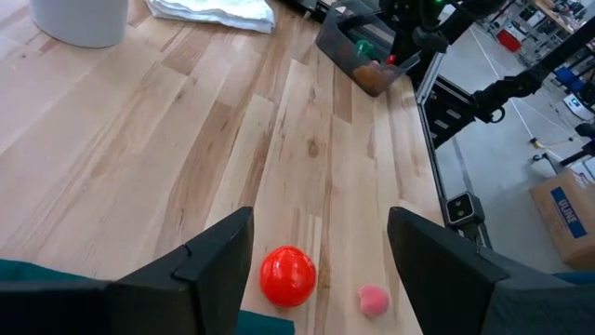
Prompt: Quick check: width of the pink ball at 375,301?
Response: Approximately 32 mm

Prompt: Quick check: width of the red cherry at 288,269?
Response: Approximately 53 mm

Prompt: Estimate how far from the lens the red cherry at 288,269 is.
Response: Approximately 286 mm

